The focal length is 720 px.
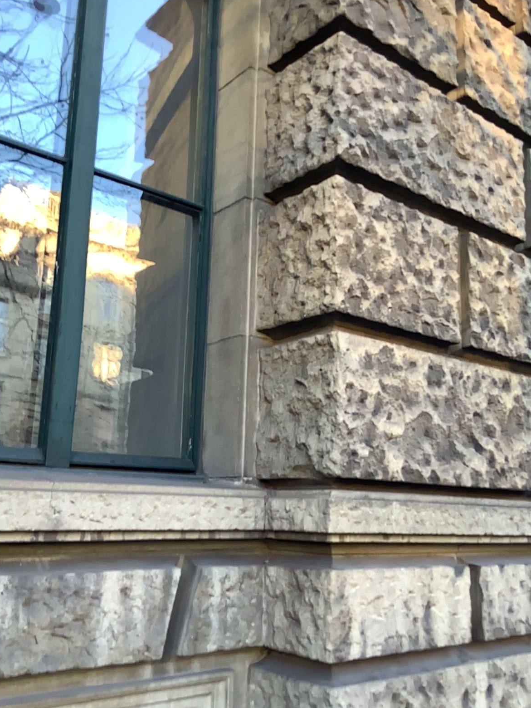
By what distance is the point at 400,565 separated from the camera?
2.32 meters

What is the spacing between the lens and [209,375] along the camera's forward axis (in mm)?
2550

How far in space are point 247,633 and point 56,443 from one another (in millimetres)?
818

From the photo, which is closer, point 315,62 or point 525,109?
point 315,62

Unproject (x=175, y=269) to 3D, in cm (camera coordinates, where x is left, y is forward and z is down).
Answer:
(43, 343, -40)

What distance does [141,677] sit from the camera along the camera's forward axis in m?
1.97

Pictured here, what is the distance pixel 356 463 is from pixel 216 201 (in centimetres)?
112

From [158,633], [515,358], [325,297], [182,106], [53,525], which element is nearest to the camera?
[53,525]

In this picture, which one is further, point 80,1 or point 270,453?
point 80,1

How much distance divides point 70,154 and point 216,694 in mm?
1763

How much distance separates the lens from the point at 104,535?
194cm

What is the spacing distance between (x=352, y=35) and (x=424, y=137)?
1.44ft

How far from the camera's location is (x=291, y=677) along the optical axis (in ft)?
6.80

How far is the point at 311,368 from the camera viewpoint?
228 centimetres

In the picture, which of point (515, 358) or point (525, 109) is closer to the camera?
point (515, 358)

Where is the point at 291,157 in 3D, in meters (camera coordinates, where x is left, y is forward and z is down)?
(-0.09, 2.48, -0.67)

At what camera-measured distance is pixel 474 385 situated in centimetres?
260

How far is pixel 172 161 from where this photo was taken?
3.83 meters

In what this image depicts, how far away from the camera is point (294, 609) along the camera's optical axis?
2095 millimetres

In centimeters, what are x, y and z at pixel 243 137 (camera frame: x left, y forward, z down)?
(8, 264, -79)

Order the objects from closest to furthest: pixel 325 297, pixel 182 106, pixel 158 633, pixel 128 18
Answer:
pixel 158 633 → pixel 325 297 → pixel 182 106 → pixel 128 18

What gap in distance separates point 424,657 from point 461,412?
82 centimetres

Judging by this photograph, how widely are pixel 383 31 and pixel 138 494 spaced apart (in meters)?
1.79
